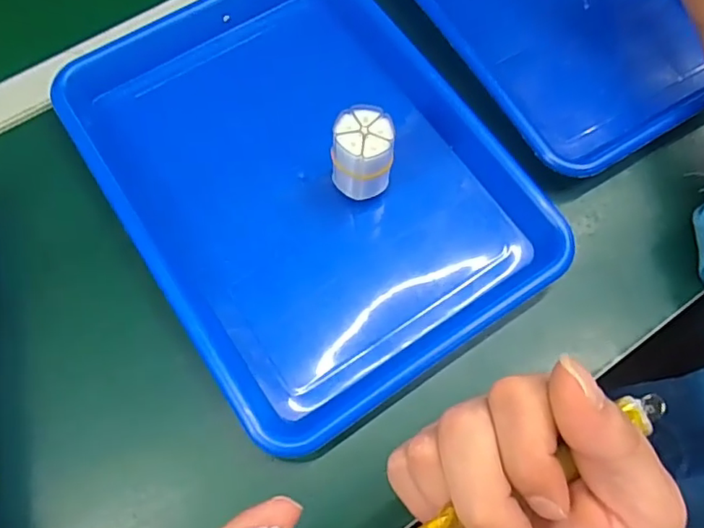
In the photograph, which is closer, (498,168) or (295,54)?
(498,168)

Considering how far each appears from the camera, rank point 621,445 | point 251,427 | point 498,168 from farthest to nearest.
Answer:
point 498,168 > point 251,427 > point 621,445

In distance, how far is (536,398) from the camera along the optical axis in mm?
189

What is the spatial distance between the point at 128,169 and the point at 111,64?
0.091m

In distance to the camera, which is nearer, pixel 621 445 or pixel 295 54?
pixel 621 445

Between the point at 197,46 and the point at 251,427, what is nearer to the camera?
the point at 251,427

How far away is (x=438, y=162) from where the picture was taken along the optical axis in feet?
1.397

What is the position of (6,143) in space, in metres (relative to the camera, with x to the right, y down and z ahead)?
(-0.263, -0.092, 0.429)

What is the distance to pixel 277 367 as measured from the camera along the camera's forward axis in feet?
1.195

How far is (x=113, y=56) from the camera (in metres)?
0.427

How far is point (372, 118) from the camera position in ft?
1.180

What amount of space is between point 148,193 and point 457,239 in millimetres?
222

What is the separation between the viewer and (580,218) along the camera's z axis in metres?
0.794

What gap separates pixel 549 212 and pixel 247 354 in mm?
224

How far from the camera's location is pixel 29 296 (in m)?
0.378

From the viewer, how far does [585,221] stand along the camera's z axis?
2.602 feet

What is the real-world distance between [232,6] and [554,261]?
31.8cm

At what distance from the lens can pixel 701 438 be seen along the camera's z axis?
0.566m

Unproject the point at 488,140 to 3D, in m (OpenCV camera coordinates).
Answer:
(0.099, -0.090, 0.411)

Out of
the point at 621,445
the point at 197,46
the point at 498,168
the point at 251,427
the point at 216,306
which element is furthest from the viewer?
the point at 197,46

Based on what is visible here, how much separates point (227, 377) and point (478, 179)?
0.226m

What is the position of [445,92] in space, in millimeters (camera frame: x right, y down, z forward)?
(71, -129, 425)

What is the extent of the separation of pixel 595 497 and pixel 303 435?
0.184 meters
